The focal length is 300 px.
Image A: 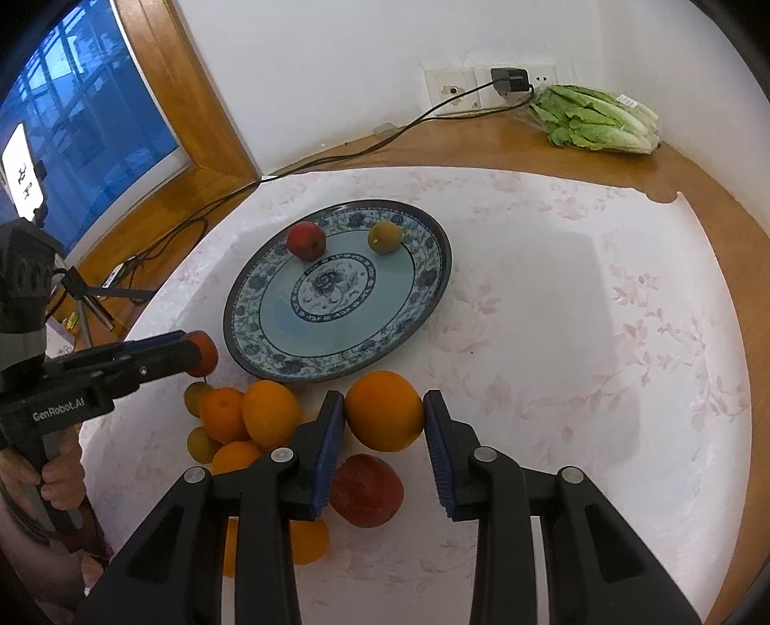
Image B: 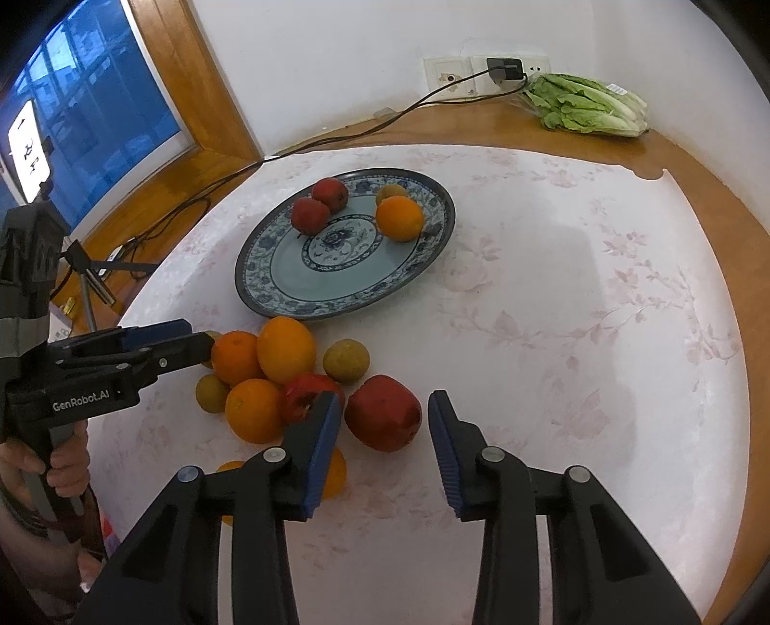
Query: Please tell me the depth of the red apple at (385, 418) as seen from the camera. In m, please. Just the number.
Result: 0.11
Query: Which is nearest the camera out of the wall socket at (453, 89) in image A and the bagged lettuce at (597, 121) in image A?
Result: bagged lettuce
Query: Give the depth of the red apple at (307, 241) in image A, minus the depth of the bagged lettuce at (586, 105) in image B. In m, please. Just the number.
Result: -0.04
